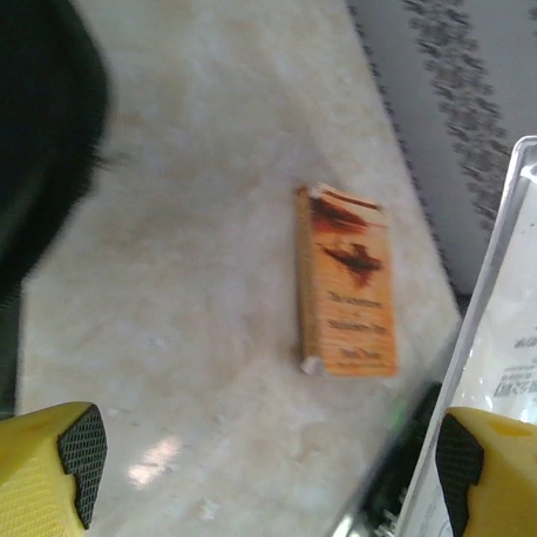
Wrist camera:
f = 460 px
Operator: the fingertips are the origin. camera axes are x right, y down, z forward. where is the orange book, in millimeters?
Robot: (77, -17, 331)
